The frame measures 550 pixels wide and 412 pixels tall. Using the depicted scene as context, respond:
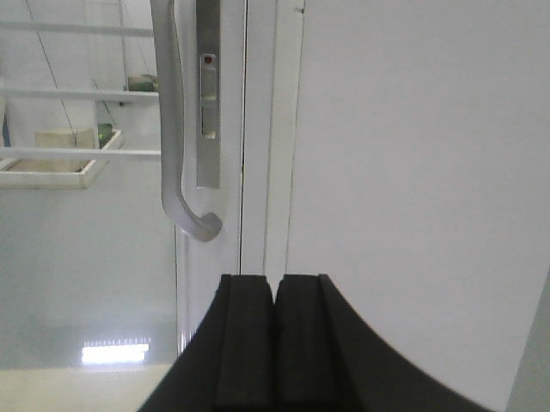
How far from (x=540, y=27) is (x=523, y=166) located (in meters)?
0.18

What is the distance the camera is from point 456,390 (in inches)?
27.66

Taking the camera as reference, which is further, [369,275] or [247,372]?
[369,275]

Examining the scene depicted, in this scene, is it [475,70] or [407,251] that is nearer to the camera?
[475,70]

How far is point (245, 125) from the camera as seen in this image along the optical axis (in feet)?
1.68

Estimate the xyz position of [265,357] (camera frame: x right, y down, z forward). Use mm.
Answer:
(-2, 31, 81)

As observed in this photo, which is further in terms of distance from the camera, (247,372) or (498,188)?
(498,188)

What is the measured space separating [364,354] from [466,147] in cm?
54.9

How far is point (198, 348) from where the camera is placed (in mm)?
84

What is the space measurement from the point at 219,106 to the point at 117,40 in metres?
0.13

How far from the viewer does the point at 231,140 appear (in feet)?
1.69

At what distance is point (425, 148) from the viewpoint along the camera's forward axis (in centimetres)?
55.9

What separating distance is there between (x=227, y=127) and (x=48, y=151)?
212mm

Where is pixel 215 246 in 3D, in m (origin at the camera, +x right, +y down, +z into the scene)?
(-0.078, 0.072, 0.561)

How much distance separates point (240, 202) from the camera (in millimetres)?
545

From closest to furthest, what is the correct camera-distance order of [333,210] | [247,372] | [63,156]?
[247,372]
[63,156]
[333,210]

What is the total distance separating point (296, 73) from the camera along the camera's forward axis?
0.51 metres

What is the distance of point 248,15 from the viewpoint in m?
0.47

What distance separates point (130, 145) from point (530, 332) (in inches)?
26.45

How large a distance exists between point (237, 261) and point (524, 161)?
1.350 feet

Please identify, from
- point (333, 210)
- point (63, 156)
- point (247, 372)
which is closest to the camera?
point (247, 372)

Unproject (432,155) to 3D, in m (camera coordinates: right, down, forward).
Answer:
(0.209, -0.048, 0.564)

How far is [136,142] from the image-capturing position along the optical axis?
52.2 centimetres
